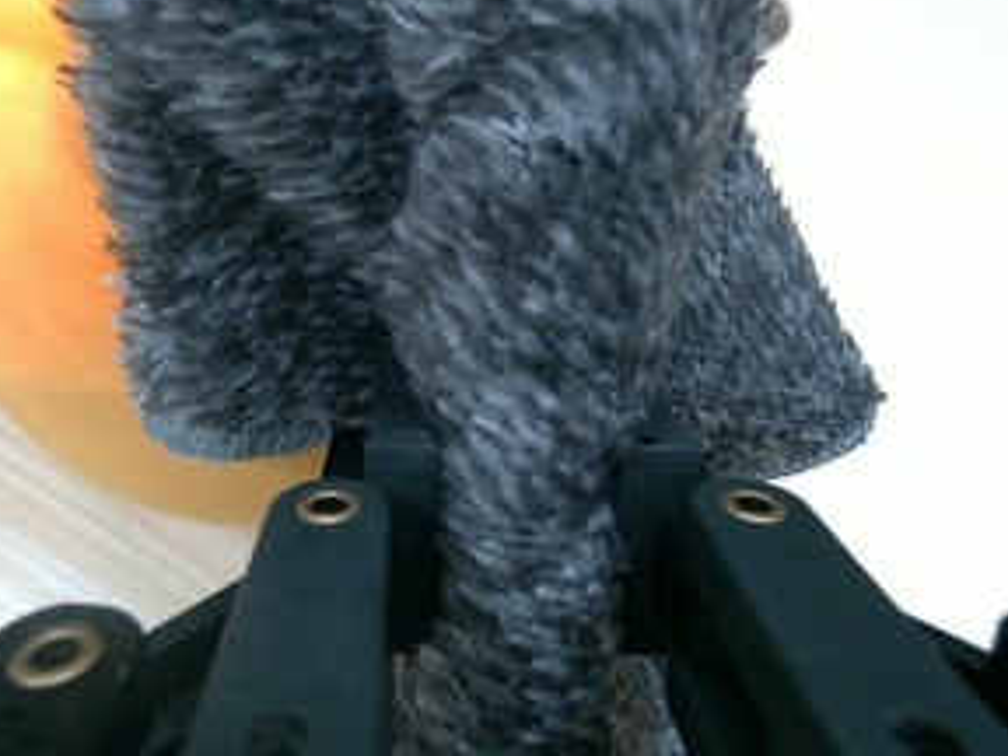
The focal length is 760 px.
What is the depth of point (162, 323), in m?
0.091
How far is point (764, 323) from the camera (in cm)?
10.9
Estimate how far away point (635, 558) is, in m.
0.079
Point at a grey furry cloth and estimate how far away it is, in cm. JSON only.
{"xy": [425, 155], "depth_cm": 7.1}
